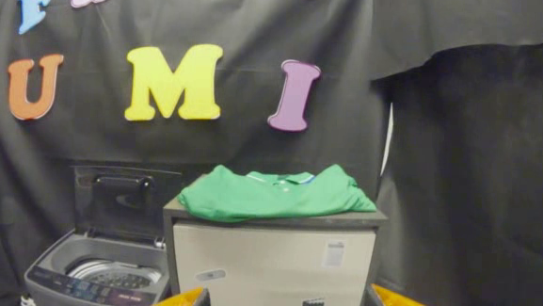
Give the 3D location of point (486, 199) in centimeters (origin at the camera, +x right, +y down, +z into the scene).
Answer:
(48.7, 11.3, 55.8)

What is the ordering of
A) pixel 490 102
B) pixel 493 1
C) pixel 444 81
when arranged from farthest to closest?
1. pixel 444 81
2. pixel 490 102
3. pixel 493 1

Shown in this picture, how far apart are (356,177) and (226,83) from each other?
60.9cm

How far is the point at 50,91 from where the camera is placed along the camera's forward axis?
0.99 meters

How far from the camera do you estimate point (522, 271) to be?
1.343 ft

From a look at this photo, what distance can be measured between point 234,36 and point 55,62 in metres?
0.79

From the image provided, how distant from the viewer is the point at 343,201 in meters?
0.51

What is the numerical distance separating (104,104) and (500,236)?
4.358 feet

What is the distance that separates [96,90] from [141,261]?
0.76 m

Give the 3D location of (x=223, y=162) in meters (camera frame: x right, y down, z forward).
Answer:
(-0.174, 0.038, 1.090)

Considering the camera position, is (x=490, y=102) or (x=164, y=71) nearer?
(x=490, y=102)

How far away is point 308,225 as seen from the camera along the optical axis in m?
0.48

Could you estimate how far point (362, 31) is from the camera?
41.04 inches

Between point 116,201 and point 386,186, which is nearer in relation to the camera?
point 116,201

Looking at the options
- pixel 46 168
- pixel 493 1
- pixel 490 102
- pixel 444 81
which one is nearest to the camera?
pixel 493 1

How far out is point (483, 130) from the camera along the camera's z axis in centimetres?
57.5

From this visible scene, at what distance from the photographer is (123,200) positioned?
762 mm

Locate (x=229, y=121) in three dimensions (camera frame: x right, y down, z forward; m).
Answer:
(-0.152, -0.128, 1.077)

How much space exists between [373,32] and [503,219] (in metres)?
0.88

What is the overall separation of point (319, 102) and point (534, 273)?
925 mm

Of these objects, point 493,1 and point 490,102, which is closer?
point 493,1

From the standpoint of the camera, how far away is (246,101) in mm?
1071

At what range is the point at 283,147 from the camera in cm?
109.9
